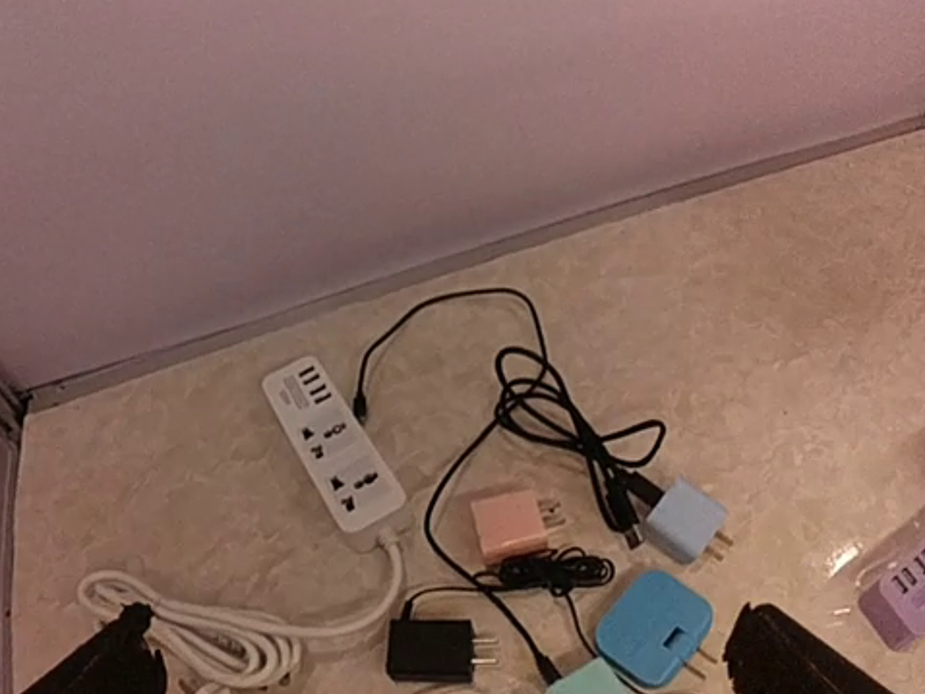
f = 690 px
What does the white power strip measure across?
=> About 48 mm, judging by the image.
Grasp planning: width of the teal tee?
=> I don't see the teal tee anywhere in the frame.
